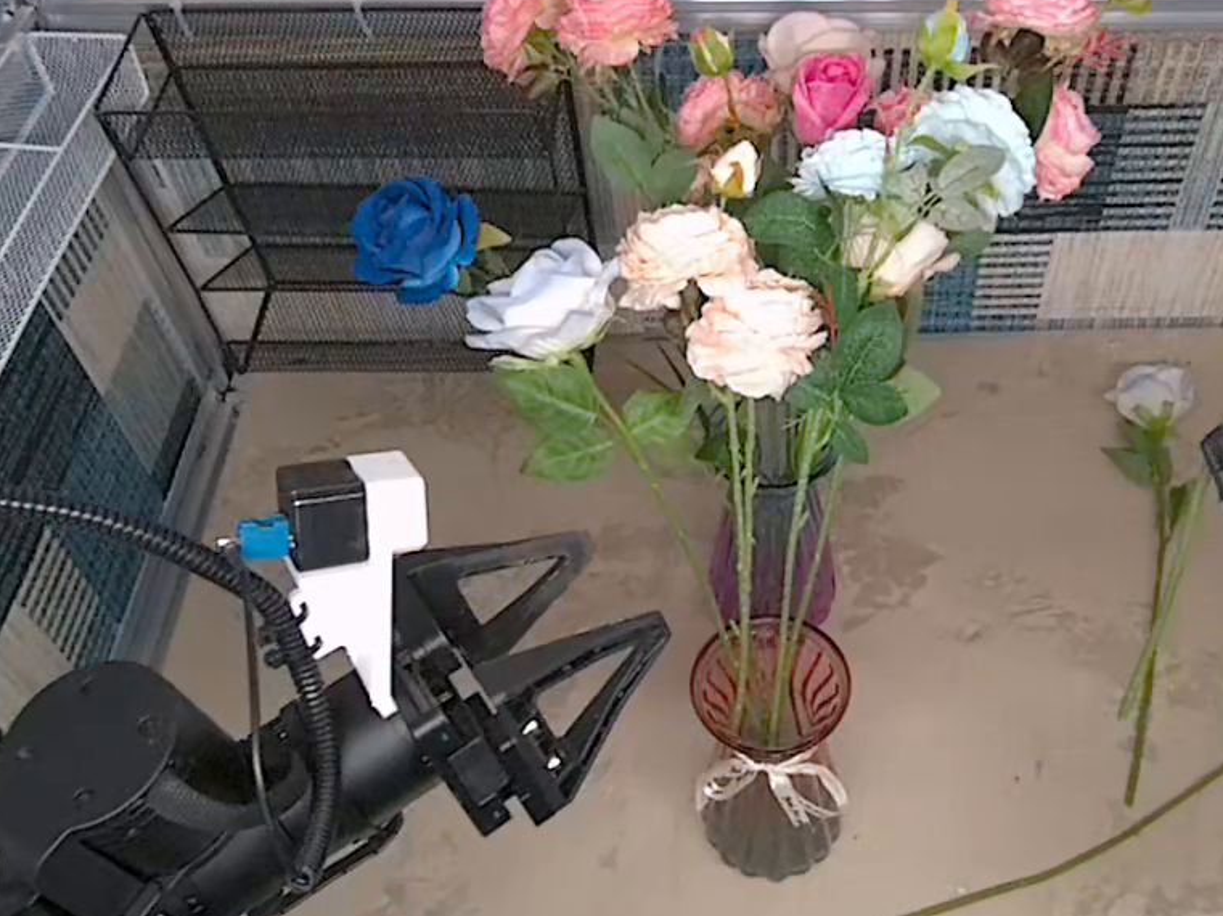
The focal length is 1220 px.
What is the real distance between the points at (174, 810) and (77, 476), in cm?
75.2
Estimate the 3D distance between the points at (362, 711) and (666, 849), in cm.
48.8
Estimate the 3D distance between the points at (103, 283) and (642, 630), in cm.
83.4
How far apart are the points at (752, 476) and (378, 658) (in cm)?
30.9
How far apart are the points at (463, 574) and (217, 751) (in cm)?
13.3
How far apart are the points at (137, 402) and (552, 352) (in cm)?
66.6
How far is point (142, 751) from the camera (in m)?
0.38
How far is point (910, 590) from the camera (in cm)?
105.0
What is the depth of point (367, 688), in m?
0.45
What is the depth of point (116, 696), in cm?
39.1
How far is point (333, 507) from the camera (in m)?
0.42
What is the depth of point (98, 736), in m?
0.38
